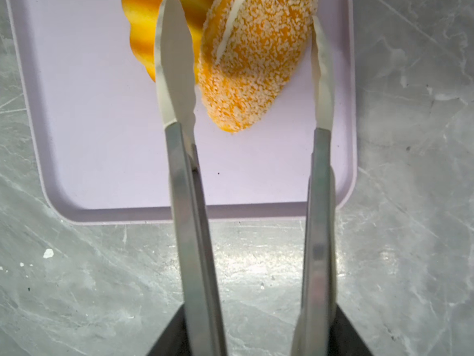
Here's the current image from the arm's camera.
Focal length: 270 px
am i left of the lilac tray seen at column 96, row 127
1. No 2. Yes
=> 1
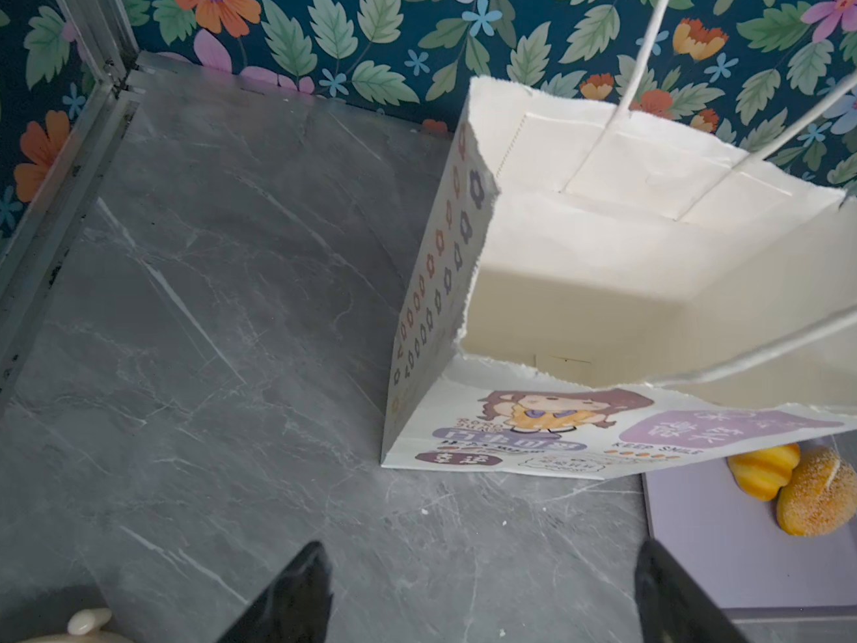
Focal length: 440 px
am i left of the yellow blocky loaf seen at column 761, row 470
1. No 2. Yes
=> 2
